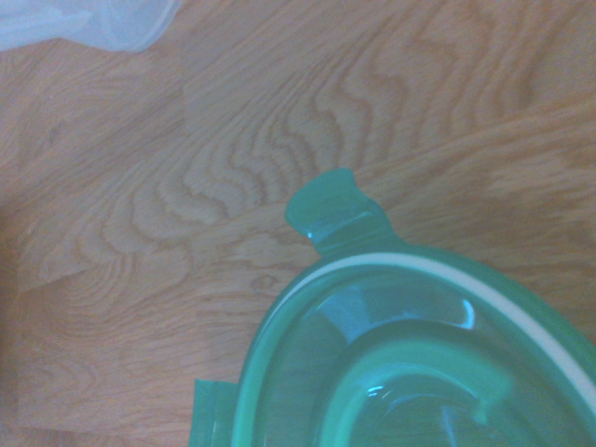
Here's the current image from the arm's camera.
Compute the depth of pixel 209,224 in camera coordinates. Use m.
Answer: 0.229 m
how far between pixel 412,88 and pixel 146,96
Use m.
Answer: 0.151 m
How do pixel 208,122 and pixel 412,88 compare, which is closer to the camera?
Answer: Pixel 412,88
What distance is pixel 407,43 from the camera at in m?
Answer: 0.165 m
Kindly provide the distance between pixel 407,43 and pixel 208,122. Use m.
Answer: 0.098 m
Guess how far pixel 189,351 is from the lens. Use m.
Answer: 0.234 m
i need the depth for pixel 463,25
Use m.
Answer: 0.152 m
